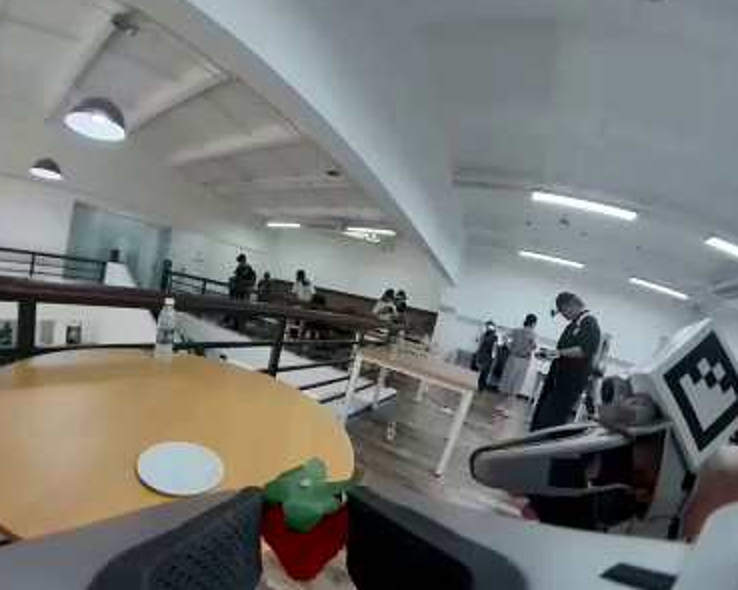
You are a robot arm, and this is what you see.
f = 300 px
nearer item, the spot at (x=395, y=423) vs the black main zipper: black main zipper not visible
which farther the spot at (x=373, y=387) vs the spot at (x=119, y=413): the spot at (x=373, y=387)
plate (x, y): (x=181, y=469)
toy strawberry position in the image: (x=307, y=519)
